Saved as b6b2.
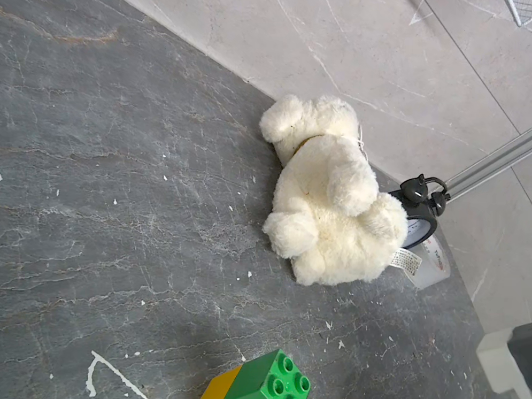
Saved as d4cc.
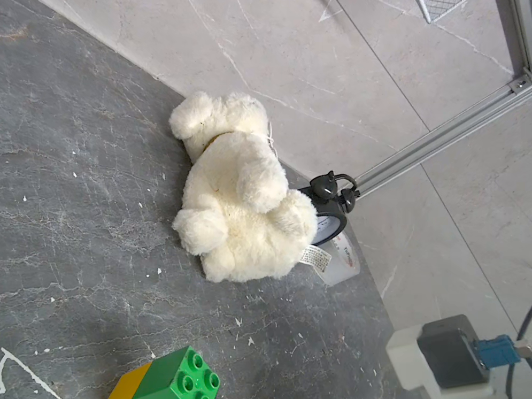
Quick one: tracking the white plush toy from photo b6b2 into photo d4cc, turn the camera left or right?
Left.

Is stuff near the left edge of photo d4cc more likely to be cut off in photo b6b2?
No.

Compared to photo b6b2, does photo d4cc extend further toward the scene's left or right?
Right.

